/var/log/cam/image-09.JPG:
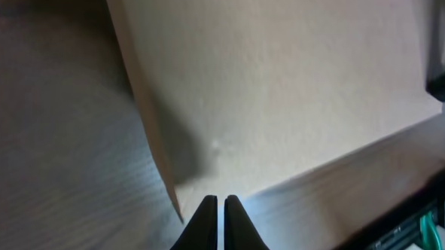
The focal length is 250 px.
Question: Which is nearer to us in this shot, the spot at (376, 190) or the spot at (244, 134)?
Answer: The spot at (244, 134).

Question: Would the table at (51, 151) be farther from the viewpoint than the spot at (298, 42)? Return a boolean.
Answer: True

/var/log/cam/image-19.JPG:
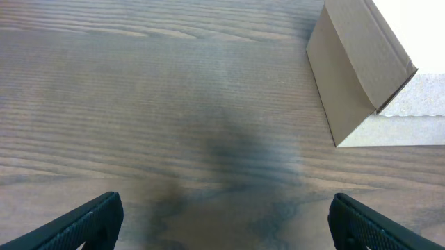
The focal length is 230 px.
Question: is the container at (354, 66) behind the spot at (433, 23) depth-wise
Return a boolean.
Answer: True

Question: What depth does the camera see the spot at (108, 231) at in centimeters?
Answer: Around 8.5 cm.

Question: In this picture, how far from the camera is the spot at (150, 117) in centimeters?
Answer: Around 22.2 cm.

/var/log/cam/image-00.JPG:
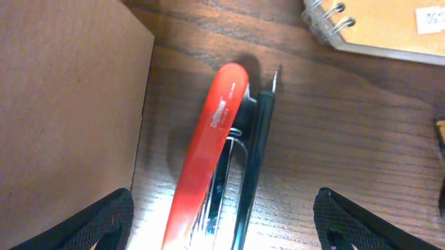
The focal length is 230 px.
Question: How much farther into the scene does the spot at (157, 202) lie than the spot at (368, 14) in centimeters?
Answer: Around 2.3 cm.

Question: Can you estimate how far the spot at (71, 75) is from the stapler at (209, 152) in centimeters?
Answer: Around 6.2 cm.

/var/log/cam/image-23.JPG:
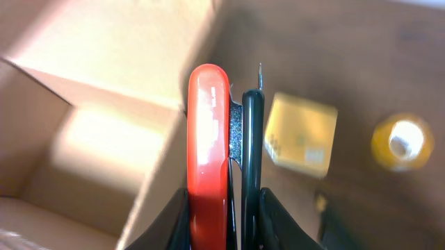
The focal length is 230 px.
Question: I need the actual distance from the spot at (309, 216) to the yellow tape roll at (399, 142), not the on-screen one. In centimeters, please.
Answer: Around 14.4 cm.

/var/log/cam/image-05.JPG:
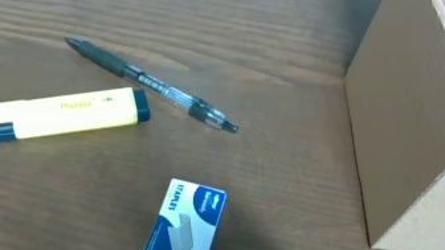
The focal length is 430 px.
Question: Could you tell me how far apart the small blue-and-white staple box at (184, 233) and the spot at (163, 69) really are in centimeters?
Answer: Around 13.6 cm.

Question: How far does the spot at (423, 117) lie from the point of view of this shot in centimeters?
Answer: Around 20.8 cm.

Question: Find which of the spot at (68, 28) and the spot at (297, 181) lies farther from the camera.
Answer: The spot at (68, 28).

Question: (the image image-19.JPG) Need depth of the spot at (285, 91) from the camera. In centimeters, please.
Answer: Around 24.2 cm.

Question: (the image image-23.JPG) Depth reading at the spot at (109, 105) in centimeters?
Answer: Around 26.1 cm.

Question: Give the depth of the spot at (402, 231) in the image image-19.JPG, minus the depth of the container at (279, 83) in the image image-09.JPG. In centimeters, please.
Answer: -5.7 cm.

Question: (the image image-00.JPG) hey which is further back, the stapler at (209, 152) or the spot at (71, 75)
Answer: The stapler at (209, 152).

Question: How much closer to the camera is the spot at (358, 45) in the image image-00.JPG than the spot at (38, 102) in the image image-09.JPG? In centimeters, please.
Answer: 6.7 cm.

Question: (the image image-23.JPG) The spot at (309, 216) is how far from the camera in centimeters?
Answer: Around 25.4 cm.

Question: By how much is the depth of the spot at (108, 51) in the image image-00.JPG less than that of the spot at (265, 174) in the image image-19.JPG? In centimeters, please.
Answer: 10.6 cm.

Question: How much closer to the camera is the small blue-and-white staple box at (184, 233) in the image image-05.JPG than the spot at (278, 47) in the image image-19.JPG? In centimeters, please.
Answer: 6.7 cm.

